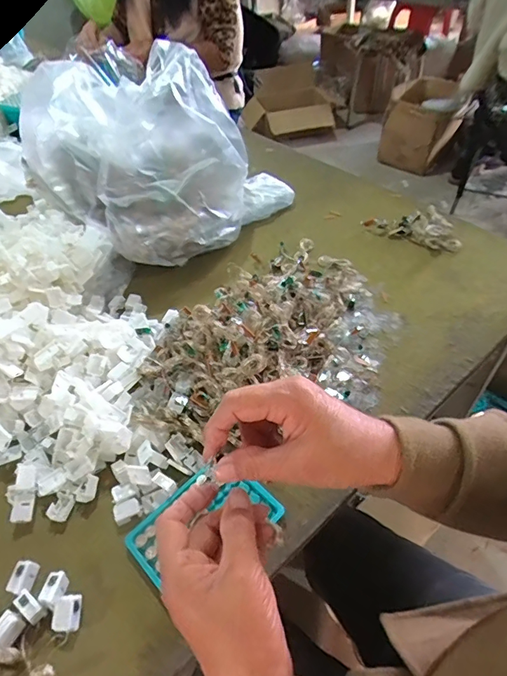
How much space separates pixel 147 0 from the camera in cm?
131.0

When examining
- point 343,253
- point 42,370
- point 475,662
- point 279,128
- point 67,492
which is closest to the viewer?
point 475,662

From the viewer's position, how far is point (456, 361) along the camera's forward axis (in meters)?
0.55

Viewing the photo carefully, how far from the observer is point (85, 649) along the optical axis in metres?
0.37

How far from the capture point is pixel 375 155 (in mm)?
2443

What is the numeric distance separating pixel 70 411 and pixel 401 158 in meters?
2.27

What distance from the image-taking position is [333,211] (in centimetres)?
79.4

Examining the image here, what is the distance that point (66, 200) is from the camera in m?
0.64

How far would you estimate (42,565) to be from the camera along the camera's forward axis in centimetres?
41.5

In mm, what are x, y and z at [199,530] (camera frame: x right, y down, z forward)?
(-38, 136, 305)

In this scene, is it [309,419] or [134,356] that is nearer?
[309,419]

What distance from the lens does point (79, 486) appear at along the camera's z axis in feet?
1.50

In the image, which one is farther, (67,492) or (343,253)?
(343,253)

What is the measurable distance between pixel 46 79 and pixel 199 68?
0.23m

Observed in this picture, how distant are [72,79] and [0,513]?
1.926 ft

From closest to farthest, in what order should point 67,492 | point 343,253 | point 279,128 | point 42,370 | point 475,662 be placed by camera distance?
point 475,662, point 67,492, point 42,370, point 343,253, point 279,128

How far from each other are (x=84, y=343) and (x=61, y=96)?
1.201ft

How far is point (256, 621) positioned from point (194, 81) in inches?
26.94

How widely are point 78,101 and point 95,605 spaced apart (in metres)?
0.64

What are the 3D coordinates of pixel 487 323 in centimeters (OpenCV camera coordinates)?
(31.9, -1.9, 59.2)

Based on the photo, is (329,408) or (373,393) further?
(373,393)

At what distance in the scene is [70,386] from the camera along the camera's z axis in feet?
1.61

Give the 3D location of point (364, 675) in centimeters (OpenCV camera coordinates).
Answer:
(10.4, 31.7, 40.8)
